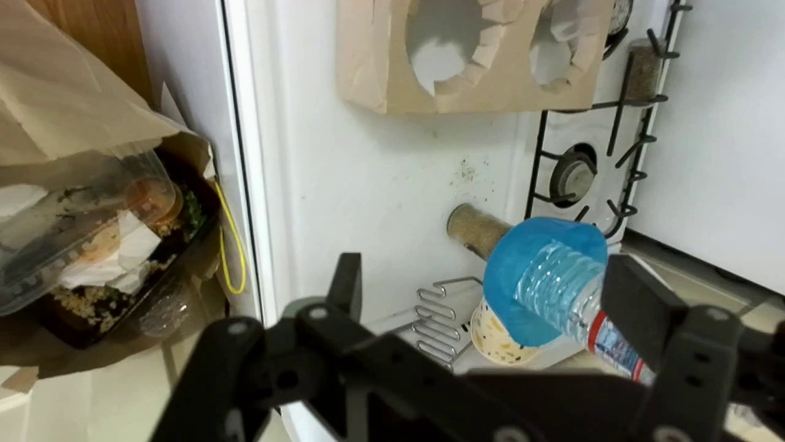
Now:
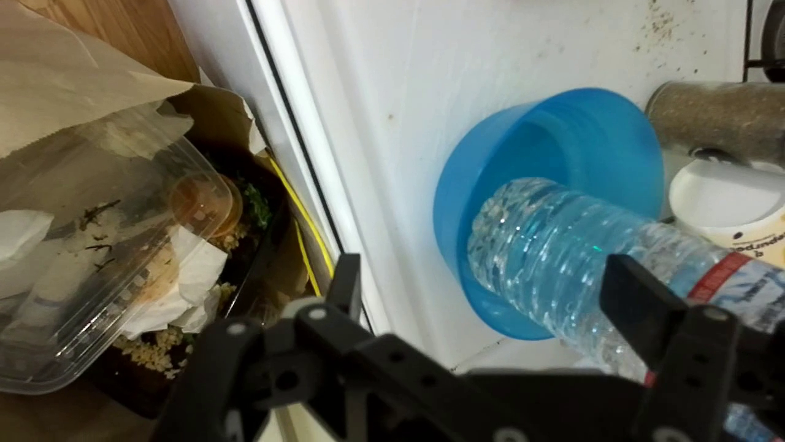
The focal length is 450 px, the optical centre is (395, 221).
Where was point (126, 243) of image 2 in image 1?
[85, 216]
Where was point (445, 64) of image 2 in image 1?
[339, 176]
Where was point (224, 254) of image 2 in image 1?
[158, 239]
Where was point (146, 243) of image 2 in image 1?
[100, 219]
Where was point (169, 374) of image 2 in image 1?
[91, 321]
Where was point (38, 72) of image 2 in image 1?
[65, 91]
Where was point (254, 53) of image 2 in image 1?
[230, 133]
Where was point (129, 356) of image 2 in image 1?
[59, 301]
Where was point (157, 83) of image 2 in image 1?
[151, 120]
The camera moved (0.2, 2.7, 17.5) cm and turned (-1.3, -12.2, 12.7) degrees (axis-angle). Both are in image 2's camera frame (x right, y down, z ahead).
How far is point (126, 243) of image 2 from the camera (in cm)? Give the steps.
Match in image 1: (85, 216)
Lens distortion: small
Corrected for the turn = (85, 216) rotated by (1.3, 12.2, -12.7) degrees = (214, 258)
Parallax in x = 214 - 126 = 88 px
Pixels from centre = 214 - 395 = -181 px
Depth = (focal length · move right - pixels from centre · move ahead) / parallax = (450 · 0.2 - (-181) · 17.5) / 88 = (90 - (-3167.5)) / 88 = 3257.5 / 88 = 37.0 cm
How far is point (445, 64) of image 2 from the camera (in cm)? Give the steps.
Match in image 1: (339, 176)
Lens distortion: small
Corrected for the turn = (339, 176) rotated by (1.3, 12.2, -12.7) degrees = (425, 169)
Parallax in y = 169 - 64 = 105 px
Pixels from centre = 169 - 221 = -52 px
Depth = (focal length · move down - pixels from centre · move ahead) / parallax = (450 · 2.7 - (-52) · 17.5) / 105 = (1215 - (-910)) / 105 = 2125 / 105 = 20.2 cm
